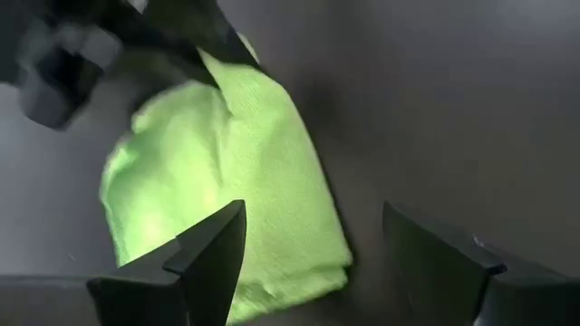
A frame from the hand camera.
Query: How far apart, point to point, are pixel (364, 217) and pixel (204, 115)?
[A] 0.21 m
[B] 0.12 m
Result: B
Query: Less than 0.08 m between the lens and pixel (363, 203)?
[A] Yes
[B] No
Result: B
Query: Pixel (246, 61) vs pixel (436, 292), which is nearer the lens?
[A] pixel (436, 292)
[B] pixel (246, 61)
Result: A
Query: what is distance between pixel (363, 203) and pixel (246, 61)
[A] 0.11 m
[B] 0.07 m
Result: A
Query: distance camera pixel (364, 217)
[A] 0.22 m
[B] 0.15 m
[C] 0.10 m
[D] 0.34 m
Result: B
